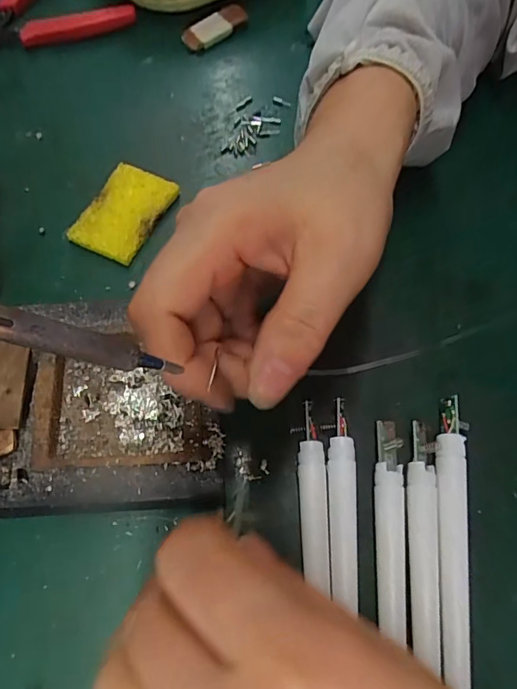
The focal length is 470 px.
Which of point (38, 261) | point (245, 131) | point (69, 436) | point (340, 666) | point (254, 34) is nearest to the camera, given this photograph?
point (340, 666)

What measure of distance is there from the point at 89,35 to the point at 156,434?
284mm

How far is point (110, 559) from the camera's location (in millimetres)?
181

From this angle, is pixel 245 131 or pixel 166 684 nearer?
pixel 166 684

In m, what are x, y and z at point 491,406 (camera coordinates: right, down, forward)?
(0.101, 0.031, 0.218)

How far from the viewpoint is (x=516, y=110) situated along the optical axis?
339mm

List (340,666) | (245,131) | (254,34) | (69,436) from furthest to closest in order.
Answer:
(254,34), (245,131), (69,436), (340,666)

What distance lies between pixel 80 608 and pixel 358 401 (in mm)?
152

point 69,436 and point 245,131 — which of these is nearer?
point 69,436

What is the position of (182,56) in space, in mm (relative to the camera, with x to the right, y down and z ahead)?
(-54, -182, 331)

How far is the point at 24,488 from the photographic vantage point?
182mm

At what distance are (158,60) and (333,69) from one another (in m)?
0.158

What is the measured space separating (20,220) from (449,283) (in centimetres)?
23.4

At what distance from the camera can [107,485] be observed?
0.607 feet

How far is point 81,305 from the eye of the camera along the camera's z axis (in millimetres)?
225

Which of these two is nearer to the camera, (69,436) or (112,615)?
(112,615)

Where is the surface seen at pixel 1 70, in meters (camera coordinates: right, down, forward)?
(-0.174, -0.176, 0.321)

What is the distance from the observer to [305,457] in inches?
7.80

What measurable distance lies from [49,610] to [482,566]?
177 mm

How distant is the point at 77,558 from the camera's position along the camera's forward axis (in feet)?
0.593

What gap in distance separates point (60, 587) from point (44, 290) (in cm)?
14.9

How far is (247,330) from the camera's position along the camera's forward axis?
0.204 m

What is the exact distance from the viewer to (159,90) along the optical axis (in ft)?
1.039
